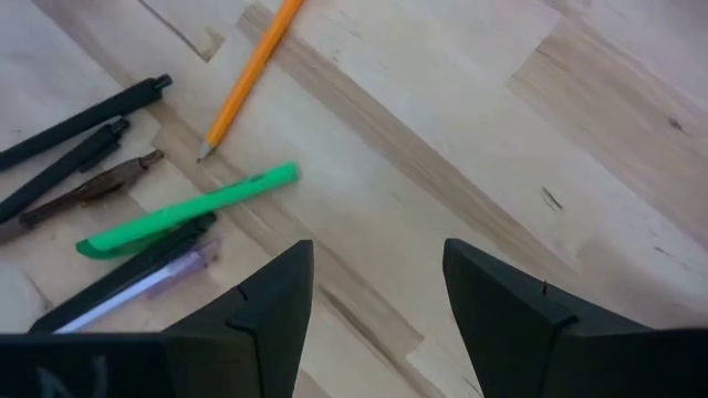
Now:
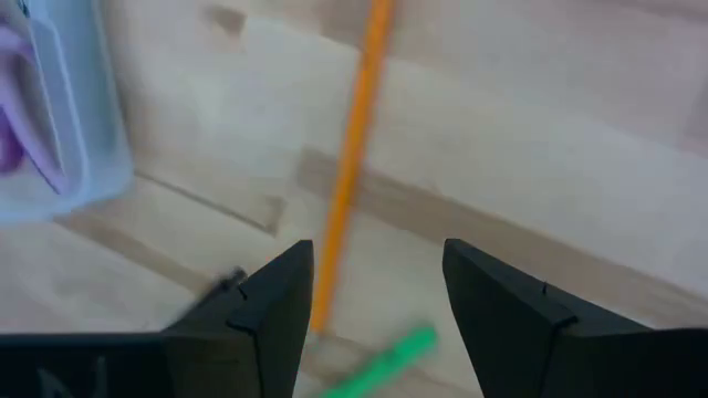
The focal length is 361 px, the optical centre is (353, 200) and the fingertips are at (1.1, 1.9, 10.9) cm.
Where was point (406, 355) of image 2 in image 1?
[267, 177]
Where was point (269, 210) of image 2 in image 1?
[209, 40]
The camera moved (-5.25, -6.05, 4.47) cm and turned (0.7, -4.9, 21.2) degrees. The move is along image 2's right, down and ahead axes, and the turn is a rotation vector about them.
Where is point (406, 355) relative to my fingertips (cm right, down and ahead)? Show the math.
Match in image 1: (267, 177)
Lens distortion: small
Corrected for the turn = (267, 177) rotated by (-0.7, 4.9, -21.2) degrees = (297, 208)
Disparity in y = 208 - 355 = -147 px
Pixels from centre = 208 - 200 = 8 px
Depth = (focal length * move down - pixels from centre * move ahead) / disparity = (361 * (-6.05) - 8 * 4.47) / (-147) = (-2184.05 - 35.76) / (-147) = -2219.81 / (-147) = 15.1 cm
Right of the camera = (x - centre x) * depth / focal length = (406 - 353) * 15.1 / 361 = 2.2 cm
Down from the camera = (y - centre y) * depth / focal length = (355 - 200) * 15.1 / 361 = 6.5 cm
From the fingertips = (right, down, depth) - fingertips = (2.2, 6.5, 15.1) - (1.1, 1.9, 10.9) = (1.1, 4.6, 4.2) cm
Would the fingertips close on that exact spot? no
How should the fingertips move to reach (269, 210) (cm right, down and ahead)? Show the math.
Match in image 1: (209, 40)
Lens distortion: small
Corrected for the turn = (209, 40) rotated by (-0.7, 4.9, -21.2) degrees = (199, 105)
Disparity in y = 105 - 210 = -105 px
Pixels from centre = 105 - 200 = -95 px
Depth = (focal length * move down - pixels from centre * move ahead) / disparity = (361 * (-6.05) - (-95) * 4.47) / (-105) = (-2184.05 - (-424.65)) / (-105) = -1759.4 / (-105) = 16.8 cm
Right of the camera = (x - centre x) * depth / focal length = (269 - 353) * 16.8 / 361 = -3.9 cm
Down from the camera = (y - centre y) * depth / focal length = (210 - 200) * 16.8 / 361 = 0.5 cm
From the fingertips = (right, down, depth) - fingertips = (-3.9, 0.5, 16.8) - (1.1, 1.9, 10.9) = (-5.0, -1.4, 5.9) cm
Would the fingertips close on that exact spot? no
